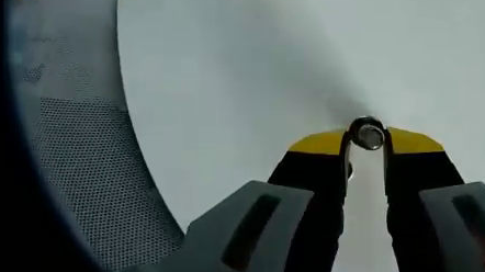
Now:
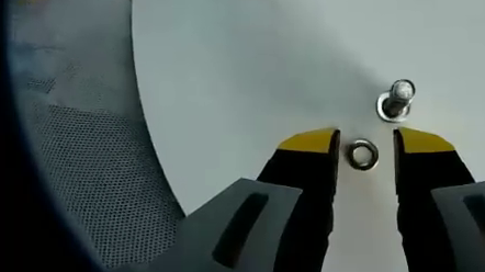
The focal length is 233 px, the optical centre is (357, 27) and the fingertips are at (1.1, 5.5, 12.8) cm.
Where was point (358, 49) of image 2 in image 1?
[342, 56]
